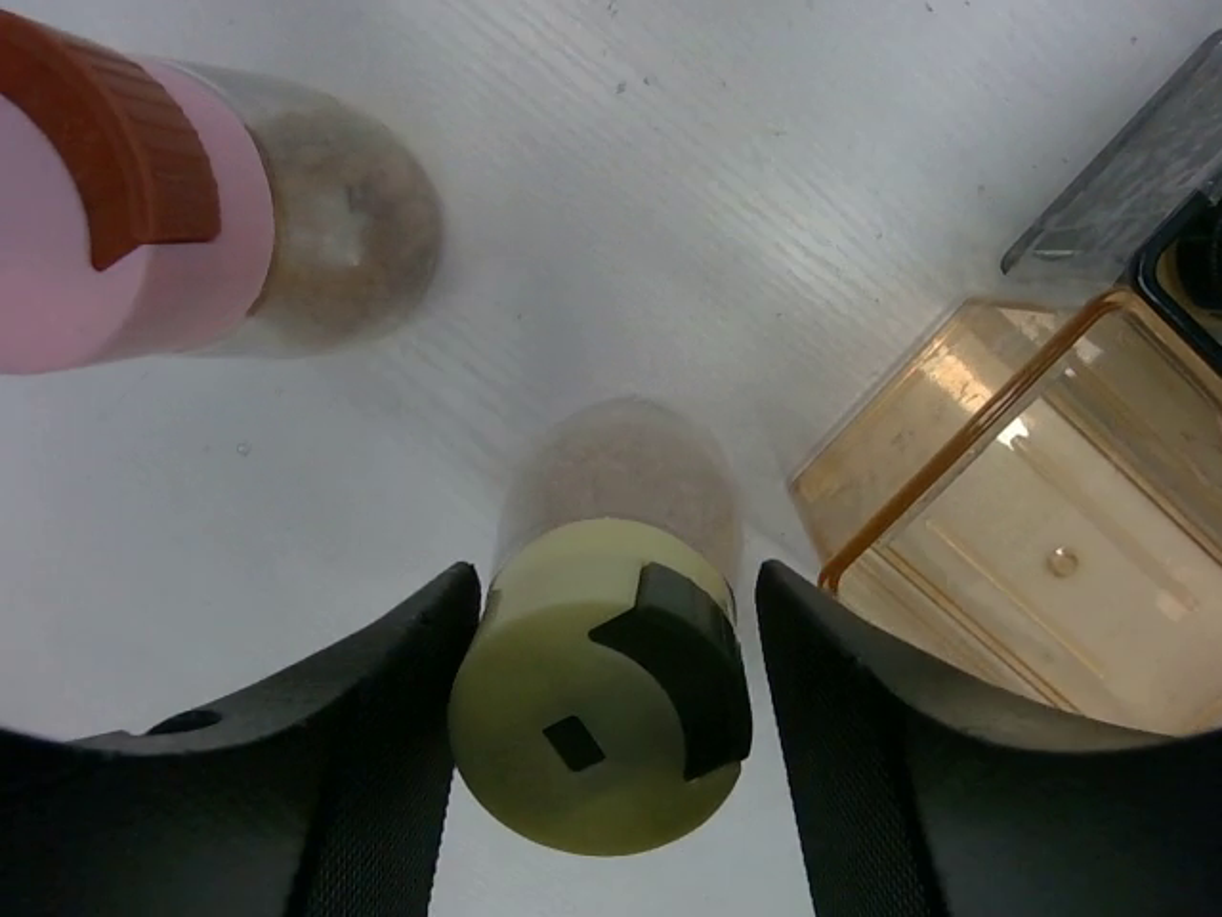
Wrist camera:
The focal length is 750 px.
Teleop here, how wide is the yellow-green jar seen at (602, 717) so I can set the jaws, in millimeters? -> approx. 39 millimeters
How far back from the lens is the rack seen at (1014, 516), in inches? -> approx. 8.3 inches
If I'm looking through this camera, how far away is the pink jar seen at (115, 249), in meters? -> approx. 0.098 meters
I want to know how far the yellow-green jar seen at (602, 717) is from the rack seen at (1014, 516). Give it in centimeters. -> approx. 15.4 centimeters
